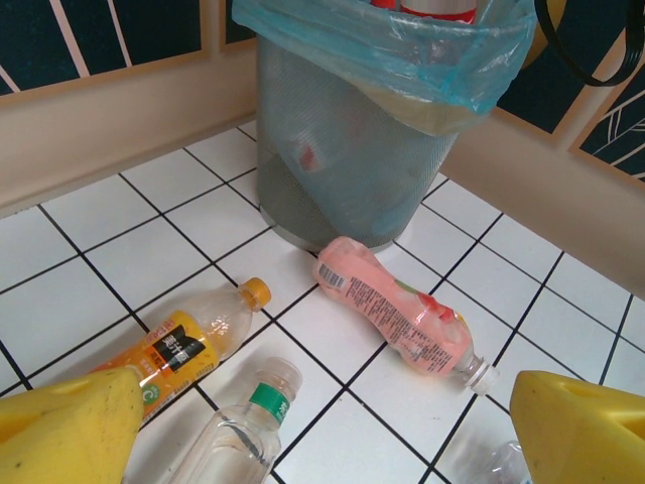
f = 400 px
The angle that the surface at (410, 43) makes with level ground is 70°.
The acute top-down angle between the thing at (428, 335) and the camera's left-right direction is 41°.
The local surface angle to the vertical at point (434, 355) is 28°.
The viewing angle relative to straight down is 43°.
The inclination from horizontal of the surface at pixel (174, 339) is 10°.
